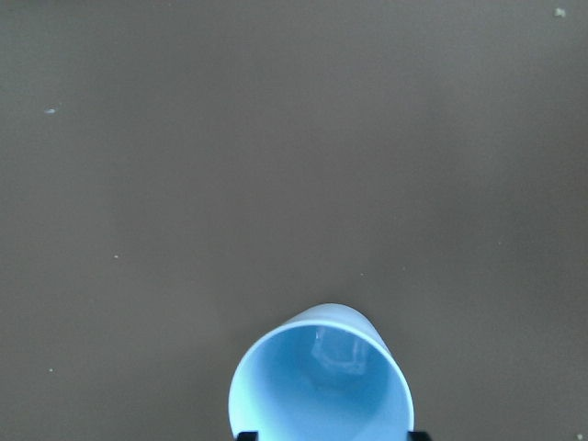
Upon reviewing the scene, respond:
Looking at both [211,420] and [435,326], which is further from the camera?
[211,420]

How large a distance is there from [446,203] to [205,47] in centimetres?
18.3

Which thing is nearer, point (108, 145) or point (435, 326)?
point (435, 326)

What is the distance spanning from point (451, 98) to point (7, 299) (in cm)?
32.7

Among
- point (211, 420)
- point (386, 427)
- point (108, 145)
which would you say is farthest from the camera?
point (108, 145)

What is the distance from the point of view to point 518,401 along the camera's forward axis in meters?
0.235

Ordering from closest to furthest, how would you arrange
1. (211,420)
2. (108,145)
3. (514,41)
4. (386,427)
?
(386,427), (514,41), (211,420), (108,145)

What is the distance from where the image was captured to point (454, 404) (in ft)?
0.793

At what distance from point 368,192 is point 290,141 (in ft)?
0.192

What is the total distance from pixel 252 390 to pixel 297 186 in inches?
4.80

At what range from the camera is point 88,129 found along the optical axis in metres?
0.294

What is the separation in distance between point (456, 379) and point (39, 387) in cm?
27.6

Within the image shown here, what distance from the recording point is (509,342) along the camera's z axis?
0.778ft

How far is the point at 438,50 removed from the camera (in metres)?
0.250

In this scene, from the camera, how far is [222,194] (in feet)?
0.897

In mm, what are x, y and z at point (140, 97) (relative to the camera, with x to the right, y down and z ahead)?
(-105, -82, 287)

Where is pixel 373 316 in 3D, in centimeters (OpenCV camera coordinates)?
(4.6, 5.8, 25.2)

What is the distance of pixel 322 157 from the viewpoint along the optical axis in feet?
0.858

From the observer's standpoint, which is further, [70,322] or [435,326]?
[70,322]

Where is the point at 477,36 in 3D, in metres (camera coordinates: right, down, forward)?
(0.106, -0.106, 0.247)

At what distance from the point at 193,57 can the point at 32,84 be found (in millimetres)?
124

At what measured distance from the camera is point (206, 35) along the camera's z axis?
0.917 ft

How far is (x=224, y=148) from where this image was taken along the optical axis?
0.274 m
